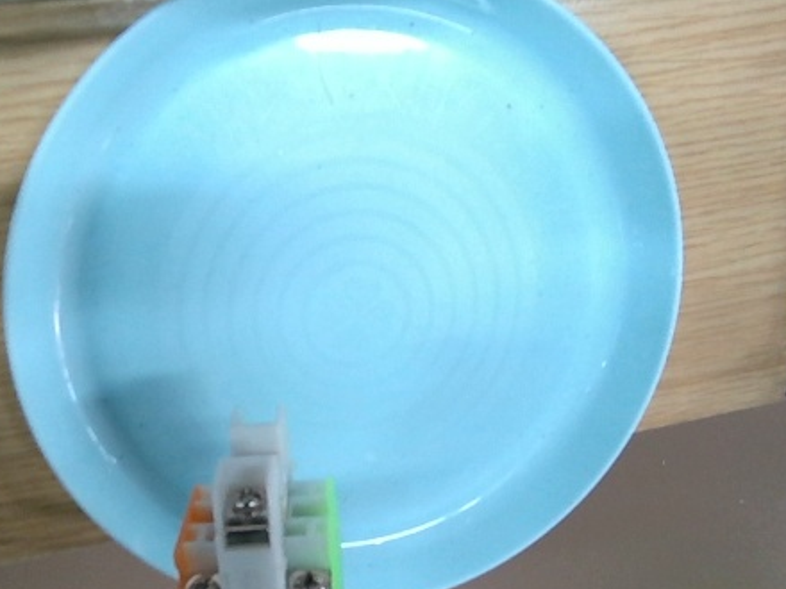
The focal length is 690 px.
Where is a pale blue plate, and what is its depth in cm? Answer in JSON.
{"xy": [358, 191], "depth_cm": 19.5}
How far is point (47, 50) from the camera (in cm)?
16.9
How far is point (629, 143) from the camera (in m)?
0.197
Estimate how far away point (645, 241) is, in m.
0.212
